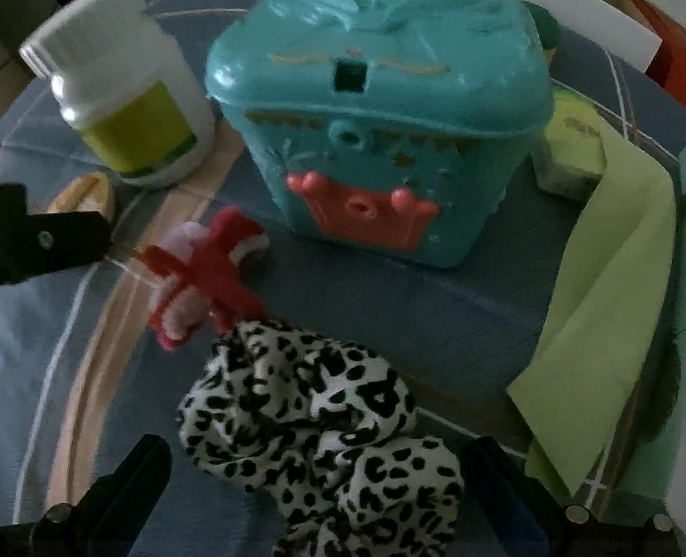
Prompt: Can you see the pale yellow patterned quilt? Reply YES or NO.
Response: NO

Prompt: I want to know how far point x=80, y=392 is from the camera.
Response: I'd say 3.8 inches.

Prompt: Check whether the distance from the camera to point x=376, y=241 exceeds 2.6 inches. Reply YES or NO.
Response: YES

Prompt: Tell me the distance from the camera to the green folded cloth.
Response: 4.0 inches.

